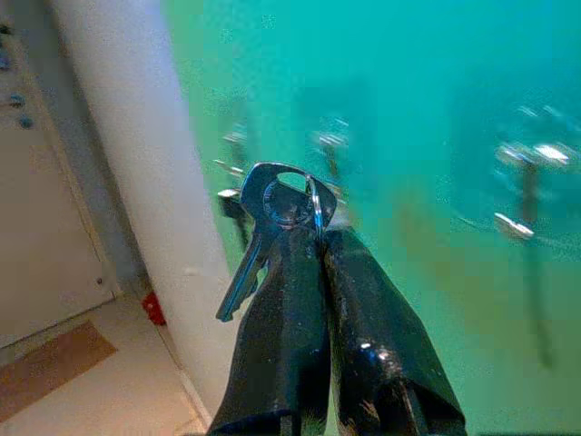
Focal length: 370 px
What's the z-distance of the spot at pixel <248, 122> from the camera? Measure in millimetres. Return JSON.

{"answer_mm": 247}

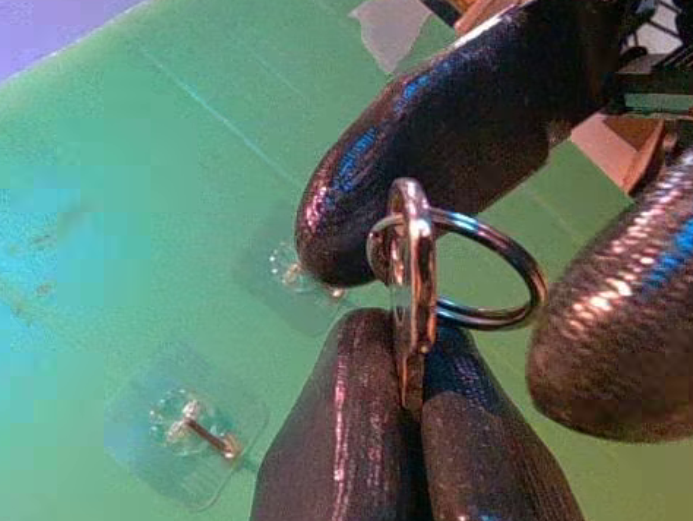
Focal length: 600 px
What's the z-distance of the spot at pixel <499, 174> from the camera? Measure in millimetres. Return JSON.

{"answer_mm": 110}

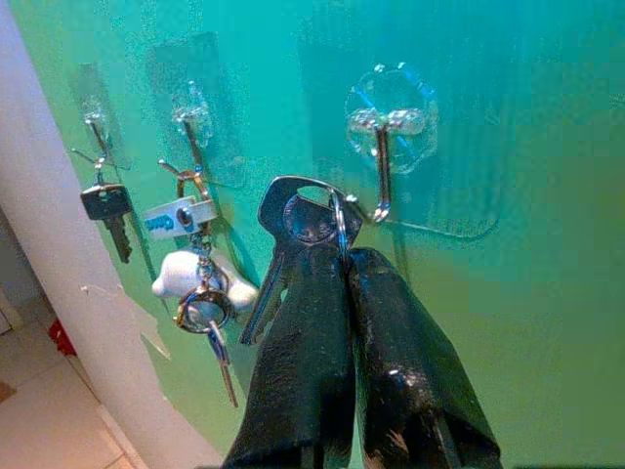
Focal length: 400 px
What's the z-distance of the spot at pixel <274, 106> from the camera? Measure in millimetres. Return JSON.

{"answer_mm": 123}

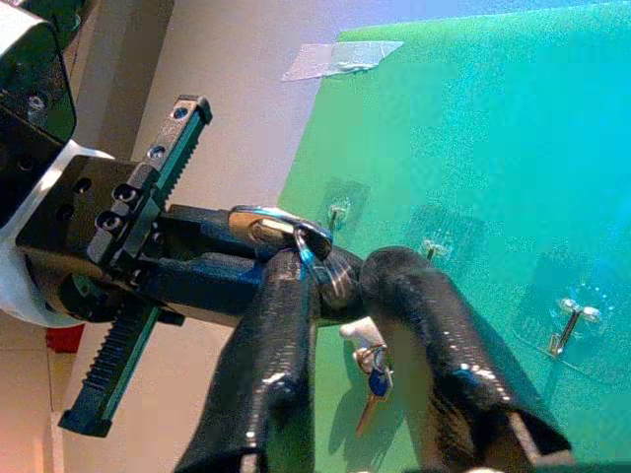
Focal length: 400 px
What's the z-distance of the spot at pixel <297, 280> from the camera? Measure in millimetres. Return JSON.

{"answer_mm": 86}

